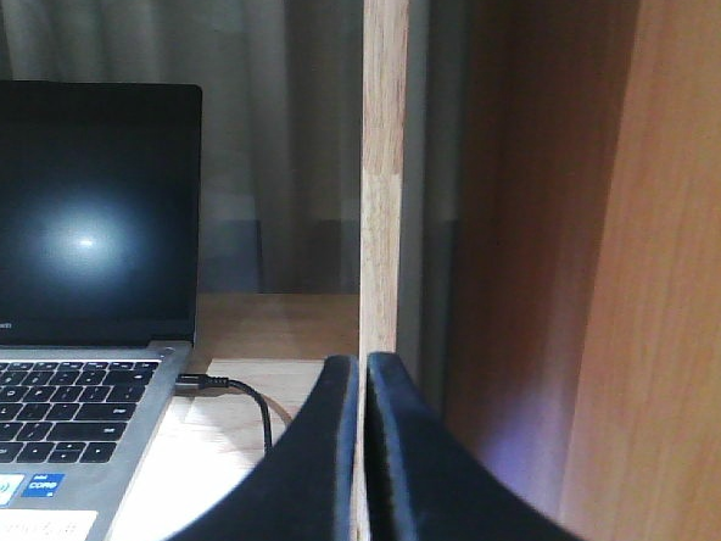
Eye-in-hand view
Comparing how far the spot at pixel 688,45 and the spot at pixel 322,420 are from the camera, the nearer is the spot at pixel 322,420.
The photo places the spot at pixel 711,44 at a depth of 28 centimeters.
From the viewpoint, the spot at pixel 430,366 is farther than the spot at pixel 264,335 by approximately 23 centimeters.
The spot at pixel 318,307 and the spot at pixel 322,420 sit about 50 centimeters from each other.
Measured from the camera, the spot at pixel 318,307 is 59 centimeters away.
The distance of the spot at pixel 264,335 from the spot at pixel 430,366 is about 30 centimeters.
The distance from the camera to the spot at pixel 350,275 is 65 centimeters.
